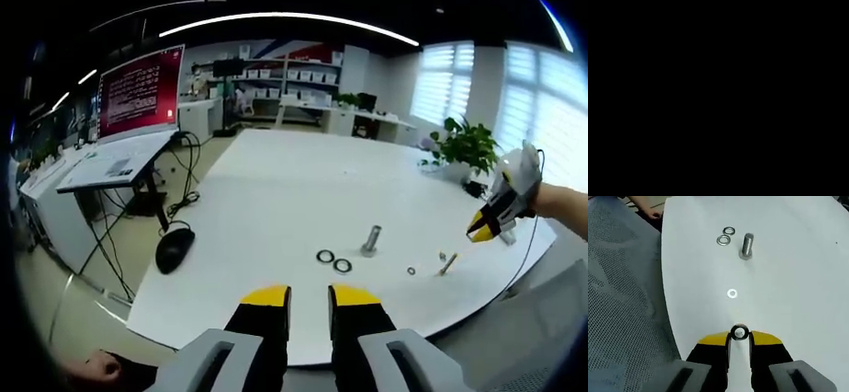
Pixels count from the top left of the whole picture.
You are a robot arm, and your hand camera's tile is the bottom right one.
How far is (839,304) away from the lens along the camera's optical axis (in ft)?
0.74

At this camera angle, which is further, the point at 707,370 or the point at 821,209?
the point at 821,209

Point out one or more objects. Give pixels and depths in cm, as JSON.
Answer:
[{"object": "upright stud", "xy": [746, 247], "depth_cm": 25.3}]

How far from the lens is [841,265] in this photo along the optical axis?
0.26 m

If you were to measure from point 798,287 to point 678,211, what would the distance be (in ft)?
1.53

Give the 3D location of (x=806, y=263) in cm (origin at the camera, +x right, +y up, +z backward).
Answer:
(23.9, 7.6, -27.4)

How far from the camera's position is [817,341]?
8.22 inches

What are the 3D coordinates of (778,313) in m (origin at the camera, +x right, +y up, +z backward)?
(0.124, -0.044, -0.241)

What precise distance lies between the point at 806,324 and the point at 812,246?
0.25m

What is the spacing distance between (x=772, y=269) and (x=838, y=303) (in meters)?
0.22

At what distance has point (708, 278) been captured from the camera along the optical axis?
0.910 feet

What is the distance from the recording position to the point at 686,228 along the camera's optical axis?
34.0cm

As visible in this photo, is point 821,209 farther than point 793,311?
Yes

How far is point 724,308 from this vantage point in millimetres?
254

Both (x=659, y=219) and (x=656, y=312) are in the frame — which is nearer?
(x=656, y=312)

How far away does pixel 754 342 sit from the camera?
0.09 m

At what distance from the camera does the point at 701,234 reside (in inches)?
12.79

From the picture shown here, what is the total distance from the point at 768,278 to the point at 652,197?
3.00 meters
